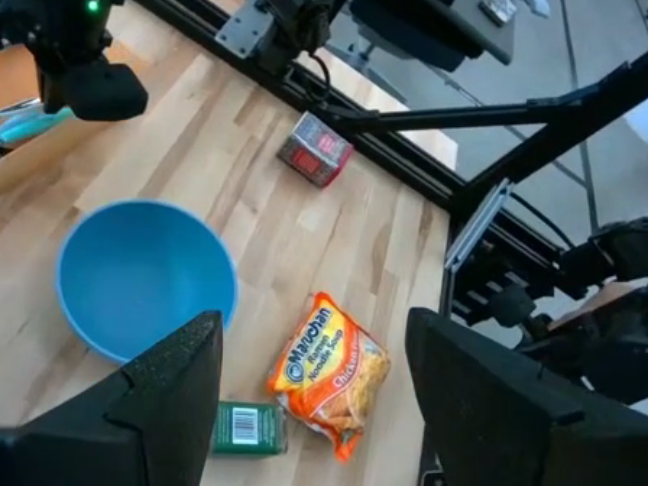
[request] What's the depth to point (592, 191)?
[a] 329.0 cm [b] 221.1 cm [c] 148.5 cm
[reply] [a] 329.0 cm
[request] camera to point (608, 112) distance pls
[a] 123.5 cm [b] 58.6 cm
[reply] [b] 58.6 cm
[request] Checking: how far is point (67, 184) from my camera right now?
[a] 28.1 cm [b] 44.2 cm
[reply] [b] 44.2 cm
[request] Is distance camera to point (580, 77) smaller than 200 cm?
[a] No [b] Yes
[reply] [a] No
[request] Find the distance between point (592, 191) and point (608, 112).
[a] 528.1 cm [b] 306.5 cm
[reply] [b] 306.5 cm
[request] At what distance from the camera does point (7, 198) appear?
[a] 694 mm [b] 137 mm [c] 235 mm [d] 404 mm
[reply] [d] 404 mm
